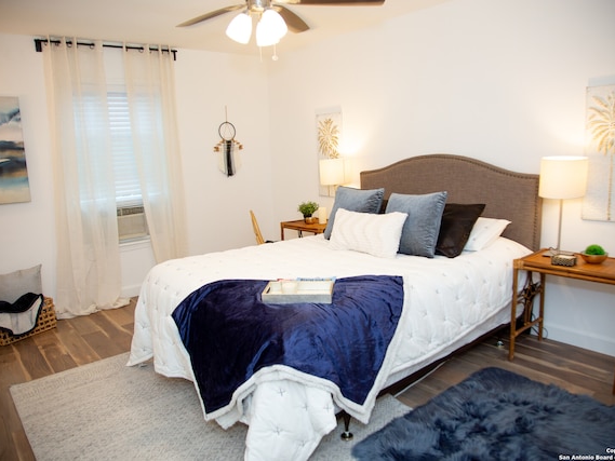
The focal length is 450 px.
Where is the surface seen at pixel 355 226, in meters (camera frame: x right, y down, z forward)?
(0.36, -0.03, 3.33)

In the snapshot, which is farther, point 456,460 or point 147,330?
point 147,330

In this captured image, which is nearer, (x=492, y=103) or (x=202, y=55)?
(x=492, y=103)

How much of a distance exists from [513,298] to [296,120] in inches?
125

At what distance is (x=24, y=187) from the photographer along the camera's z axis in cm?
393

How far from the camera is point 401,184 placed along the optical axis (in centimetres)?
396

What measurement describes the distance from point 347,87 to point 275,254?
208cm

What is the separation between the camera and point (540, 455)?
1.97 metres

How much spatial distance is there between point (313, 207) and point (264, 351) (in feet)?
9.45

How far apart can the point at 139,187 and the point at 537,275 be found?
369 cm

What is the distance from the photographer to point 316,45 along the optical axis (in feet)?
15.6

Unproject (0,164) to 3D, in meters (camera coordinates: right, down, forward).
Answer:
(-2.63, -0.56, 3.80)

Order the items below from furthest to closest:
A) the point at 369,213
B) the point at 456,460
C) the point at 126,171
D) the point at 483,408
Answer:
the point at 126,171 → the point at 369,213 → the point at 483,408 → the point at 456,460

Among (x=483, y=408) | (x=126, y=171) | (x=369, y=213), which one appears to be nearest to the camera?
(x=483, y=408)

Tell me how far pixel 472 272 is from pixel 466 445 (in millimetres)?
1083

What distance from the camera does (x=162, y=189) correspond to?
4639mm

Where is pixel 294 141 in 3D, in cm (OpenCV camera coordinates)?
(-15, -104, 521)

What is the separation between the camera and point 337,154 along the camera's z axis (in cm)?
468

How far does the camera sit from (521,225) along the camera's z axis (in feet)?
10.6

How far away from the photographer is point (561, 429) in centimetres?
214

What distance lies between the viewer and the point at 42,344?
352cm

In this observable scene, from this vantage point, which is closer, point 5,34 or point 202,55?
point 5,34

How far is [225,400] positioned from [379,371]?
750mm
